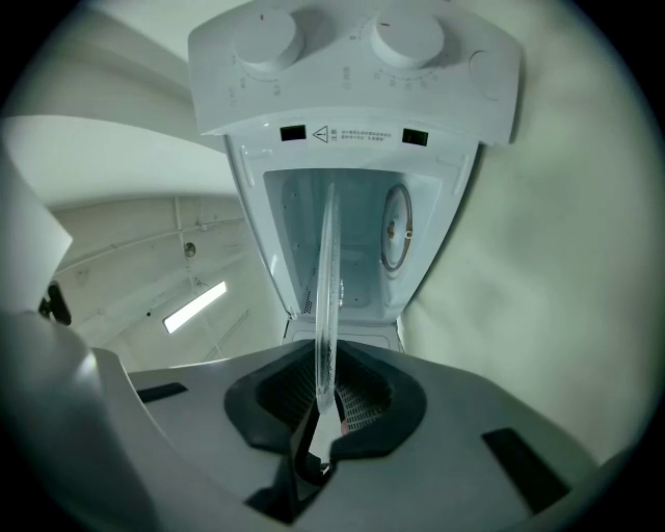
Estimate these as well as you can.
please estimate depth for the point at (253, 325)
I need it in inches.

Approximately 149.1 inches.

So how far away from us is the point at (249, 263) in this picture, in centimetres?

Approximately 327.3 centimetres.

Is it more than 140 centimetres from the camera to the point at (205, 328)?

Yes.

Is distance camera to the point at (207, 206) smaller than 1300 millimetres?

No.

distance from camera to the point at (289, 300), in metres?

Approximately 0.262 metres.

